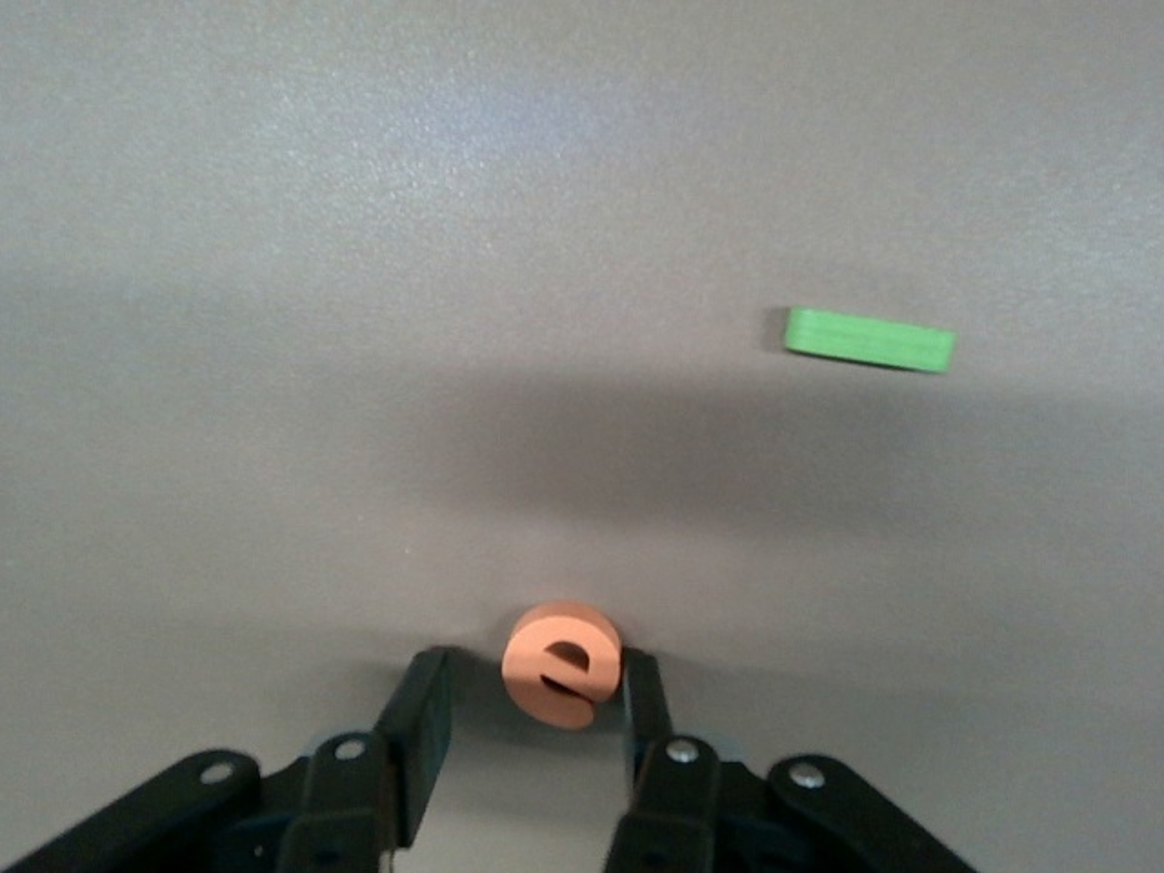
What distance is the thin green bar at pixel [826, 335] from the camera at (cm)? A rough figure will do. 14 cm
